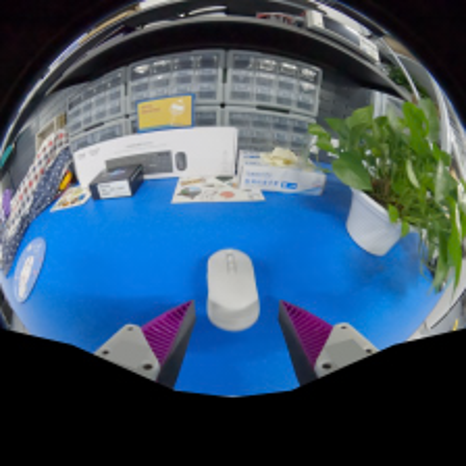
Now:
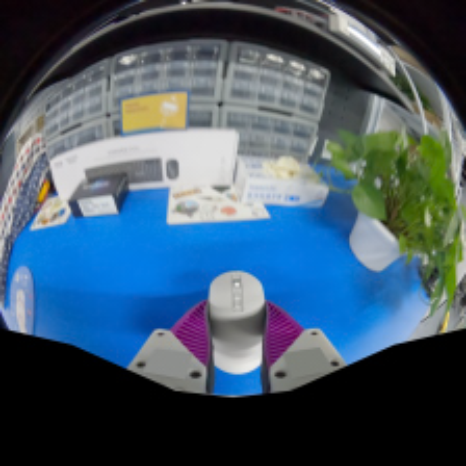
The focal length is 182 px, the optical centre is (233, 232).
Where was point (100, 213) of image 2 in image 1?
[116, 195]
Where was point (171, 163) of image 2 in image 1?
[180, 155]
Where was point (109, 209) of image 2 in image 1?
[123, 191]
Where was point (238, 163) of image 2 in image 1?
[239, 155]
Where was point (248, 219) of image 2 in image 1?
[245, 202]
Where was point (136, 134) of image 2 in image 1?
[150, 131]
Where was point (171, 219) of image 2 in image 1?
[175, 200]
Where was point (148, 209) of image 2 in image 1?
[158, 193]
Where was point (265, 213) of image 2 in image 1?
[261, 196]
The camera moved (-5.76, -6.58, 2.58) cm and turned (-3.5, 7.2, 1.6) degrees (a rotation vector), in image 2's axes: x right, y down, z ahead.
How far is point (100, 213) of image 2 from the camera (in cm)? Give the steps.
In image 1: (116, 195)
Lens distortion: too large to triangulate
Estimated depth ≈ 31.9 cm
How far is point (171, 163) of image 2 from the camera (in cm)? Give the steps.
In image 1: (180, 155)
Lens distortion: too large to triangulate
Estimated depth ≈ 37.5 cm
